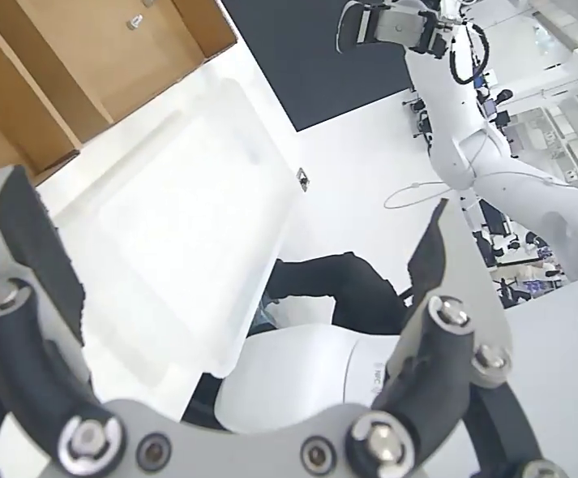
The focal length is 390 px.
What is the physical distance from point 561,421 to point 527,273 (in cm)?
661.2

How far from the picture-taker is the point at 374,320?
1.46 metres

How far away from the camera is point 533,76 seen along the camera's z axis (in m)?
6.52

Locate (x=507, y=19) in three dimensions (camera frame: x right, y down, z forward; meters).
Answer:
(3.695, -3.642, 6.392)

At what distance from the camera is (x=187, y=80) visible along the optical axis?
1.796ft

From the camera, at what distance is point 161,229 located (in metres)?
0.45

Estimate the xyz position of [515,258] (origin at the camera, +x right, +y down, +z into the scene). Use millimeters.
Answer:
(3418, 275, 6345)

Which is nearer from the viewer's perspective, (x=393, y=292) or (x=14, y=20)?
(x=14, y=20)

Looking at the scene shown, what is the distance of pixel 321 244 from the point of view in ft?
8.05

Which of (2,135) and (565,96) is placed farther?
(565,96)

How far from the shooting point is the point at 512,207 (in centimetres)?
66.8

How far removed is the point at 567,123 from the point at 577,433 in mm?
8021

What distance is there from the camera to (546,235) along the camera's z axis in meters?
0.63

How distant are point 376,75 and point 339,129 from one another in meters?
1.95

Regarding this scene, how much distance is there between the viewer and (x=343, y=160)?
3.07m

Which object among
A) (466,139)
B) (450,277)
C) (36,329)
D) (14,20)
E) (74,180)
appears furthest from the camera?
(466,139)

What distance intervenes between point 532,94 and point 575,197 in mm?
7429

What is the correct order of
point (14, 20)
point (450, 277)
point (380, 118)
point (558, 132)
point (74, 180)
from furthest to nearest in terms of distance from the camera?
1. point (558, 132)
2. point (380, 118)
3. point (74, 180)
4. point (14, 20)
5. point (450, 277)

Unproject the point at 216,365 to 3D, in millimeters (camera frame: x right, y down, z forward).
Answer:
(-88, 152, 482)

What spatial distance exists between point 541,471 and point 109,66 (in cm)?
49.2

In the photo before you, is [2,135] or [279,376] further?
[279,376]

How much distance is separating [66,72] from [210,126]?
0.933ft

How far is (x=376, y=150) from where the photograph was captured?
3864 millimetres
